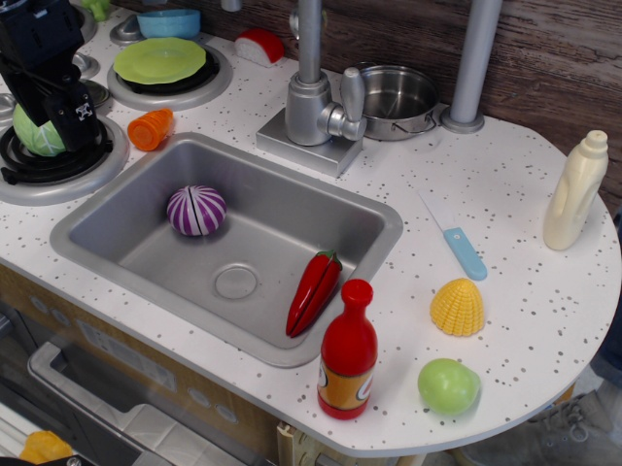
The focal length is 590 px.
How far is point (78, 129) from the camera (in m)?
0.433
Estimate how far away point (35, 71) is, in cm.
39.5
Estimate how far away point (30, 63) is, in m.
0.396
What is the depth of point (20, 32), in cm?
38.1
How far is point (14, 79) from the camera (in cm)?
43.3
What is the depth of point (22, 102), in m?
0.448
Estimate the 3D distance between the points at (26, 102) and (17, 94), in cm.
1.0
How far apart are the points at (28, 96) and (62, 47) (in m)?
0.065
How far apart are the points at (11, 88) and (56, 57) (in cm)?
6.3
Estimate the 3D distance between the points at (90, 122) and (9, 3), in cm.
9.7
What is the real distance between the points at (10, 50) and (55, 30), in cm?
3.3
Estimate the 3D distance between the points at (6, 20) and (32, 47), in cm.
2.4
